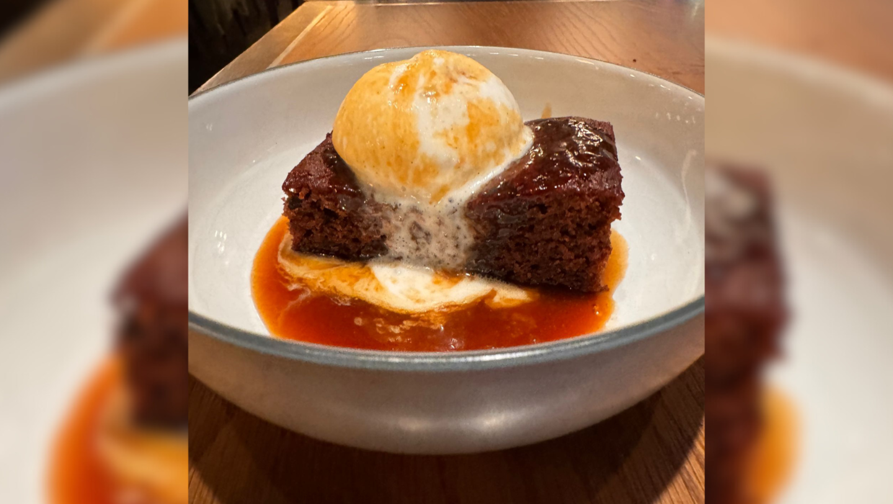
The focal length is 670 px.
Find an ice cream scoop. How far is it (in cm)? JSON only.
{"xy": [428, 127], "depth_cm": 20.3}
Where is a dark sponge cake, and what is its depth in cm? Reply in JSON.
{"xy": [499, 216], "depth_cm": 20.8}
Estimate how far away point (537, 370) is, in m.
0.114
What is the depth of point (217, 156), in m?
0.240
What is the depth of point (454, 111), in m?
0.204
